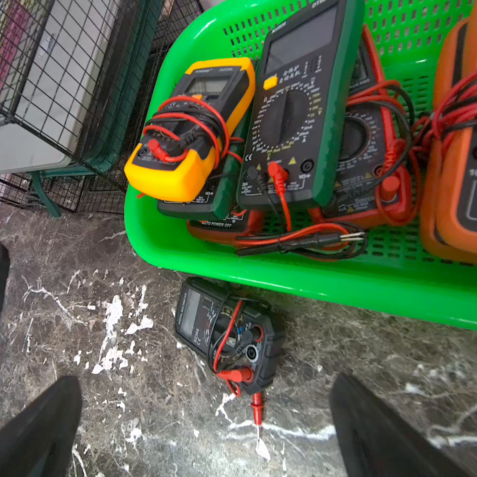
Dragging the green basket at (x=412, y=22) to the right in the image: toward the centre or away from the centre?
away from the centre
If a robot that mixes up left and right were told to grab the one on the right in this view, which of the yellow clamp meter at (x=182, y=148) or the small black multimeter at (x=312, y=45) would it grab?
the yellow clamp meter
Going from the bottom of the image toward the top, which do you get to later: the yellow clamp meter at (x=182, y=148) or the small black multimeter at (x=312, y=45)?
the small black multimeter
